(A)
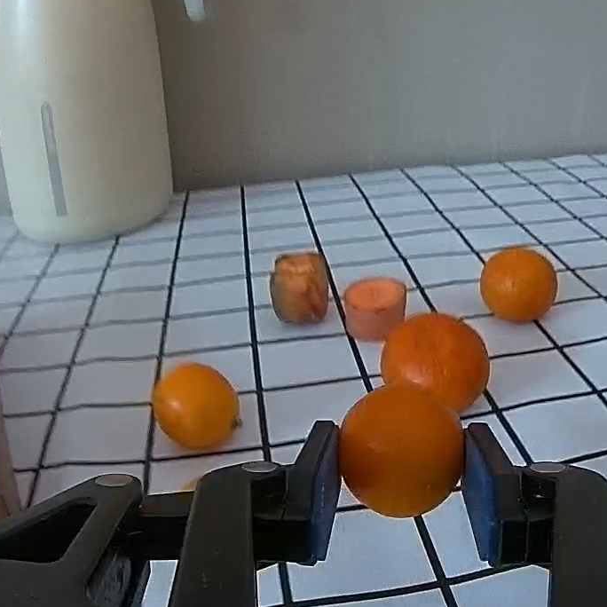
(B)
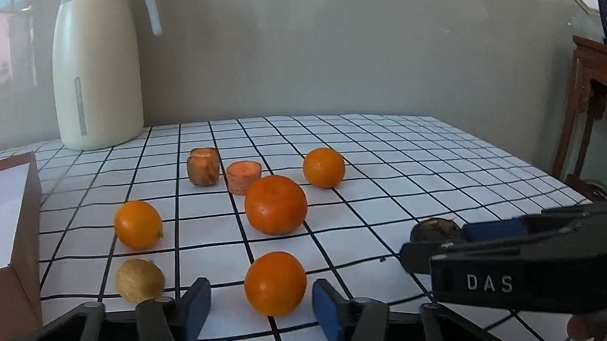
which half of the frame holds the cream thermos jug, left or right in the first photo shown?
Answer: Left.
